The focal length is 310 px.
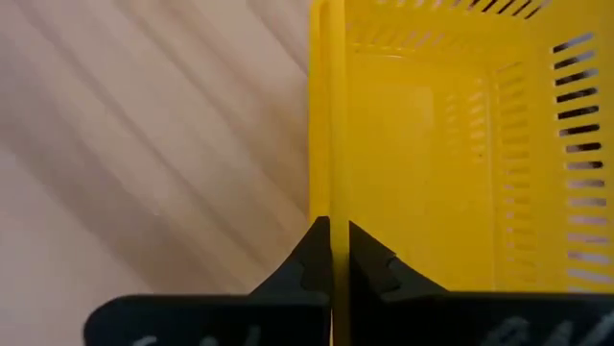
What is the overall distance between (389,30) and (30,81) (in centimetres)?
18.2

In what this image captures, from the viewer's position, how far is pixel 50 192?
0.485 ft

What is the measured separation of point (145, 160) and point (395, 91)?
0.139 metres

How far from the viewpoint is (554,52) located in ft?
0.499

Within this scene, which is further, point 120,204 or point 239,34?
point 239,34

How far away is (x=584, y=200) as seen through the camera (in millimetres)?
143

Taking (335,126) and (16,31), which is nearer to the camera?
(335,126)

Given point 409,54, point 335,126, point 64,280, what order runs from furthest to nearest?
point 409,54
point 64,280
point 335,126

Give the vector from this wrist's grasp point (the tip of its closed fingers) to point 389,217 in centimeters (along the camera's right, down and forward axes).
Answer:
(3.5, 0.5, 6.0)

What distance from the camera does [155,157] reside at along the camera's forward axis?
0.159 m

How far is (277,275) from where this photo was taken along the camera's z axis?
0.067m

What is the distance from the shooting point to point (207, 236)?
0.160 metres

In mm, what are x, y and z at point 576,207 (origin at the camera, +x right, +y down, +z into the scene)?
(129, 15, 146)

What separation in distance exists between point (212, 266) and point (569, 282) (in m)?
0.175

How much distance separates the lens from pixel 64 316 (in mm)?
143

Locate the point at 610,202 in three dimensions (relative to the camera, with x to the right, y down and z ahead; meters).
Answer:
(0.132, 0.012, 0.133)

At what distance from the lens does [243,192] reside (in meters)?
0.166

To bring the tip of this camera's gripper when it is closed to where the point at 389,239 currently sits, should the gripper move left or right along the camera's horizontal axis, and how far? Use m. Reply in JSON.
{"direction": "right", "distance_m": 0.035}

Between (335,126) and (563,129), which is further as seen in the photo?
(563,129)

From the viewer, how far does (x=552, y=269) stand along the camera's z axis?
0.155m

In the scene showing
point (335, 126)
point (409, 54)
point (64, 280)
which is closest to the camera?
point (335, 126)

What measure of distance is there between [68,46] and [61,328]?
13.7cm

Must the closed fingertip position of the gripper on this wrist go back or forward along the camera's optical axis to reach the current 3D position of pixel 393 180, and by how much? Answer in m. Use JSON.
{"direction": "forward", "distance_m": 0.062}

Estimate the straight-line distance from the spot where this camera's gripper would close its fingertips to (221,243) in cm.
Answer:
7.7

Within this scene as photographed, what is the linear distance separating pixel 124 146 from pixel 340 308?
0.136 m

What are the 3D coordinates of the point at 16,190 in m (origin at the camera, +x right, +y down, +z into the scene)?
(-0.136, 0.007, 0.145)

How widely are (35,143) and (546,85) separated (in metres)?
0.255
